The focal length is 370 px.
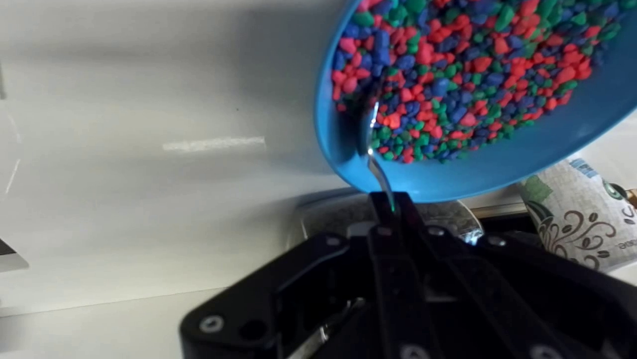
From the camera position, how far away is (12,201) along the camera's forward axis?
25.3 centimetres

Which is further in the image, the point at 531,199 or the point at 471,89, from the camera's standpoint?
the point at 531,199

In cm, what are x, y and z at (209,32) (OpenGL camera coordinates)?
(-5.7, 7.5, -18.5)

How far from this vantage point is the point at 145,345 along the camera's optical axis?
15.12 inches

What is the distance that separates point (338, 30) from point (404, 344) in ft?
0.326

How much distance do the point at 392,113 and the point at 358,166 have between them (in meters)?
0.034

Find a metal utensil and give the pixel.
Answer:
(371, 151)

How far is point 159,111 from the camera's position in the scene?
8.54 inches

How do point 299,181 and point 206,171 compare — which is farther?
point 299,181

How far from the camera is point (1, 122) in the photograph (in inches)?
8.00

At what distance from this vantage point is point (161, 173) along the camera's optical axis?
0.847ft

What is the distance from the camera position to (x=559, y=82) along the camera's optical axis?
0.657ft

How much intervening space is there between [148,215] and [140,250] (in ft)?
0.188

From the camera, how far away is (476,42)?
0.180 metres

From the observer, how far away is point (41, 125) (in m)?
0.210

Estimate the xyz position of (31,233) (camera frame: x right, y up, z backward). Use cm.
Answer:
(-22.5, -4.1, -28.5)

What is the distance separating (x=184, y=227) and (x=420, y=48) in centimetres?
24.3

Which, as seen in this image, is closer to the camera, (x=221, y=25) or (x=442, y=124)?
(x=221, y=25)
